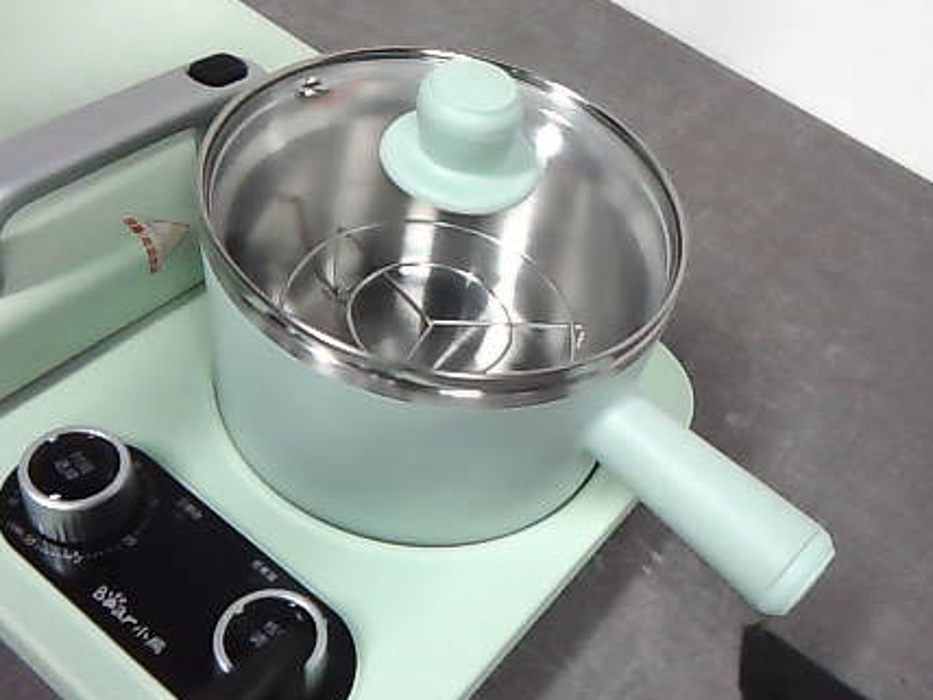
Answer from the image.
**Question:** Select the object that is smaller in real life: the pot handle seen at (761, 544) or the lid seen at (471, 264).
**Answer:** the pot handle

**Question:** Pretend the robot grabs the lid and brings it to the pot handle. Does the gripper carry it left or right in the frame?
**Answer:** right

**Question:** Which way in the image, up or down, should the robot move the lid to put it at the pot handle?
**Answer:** down

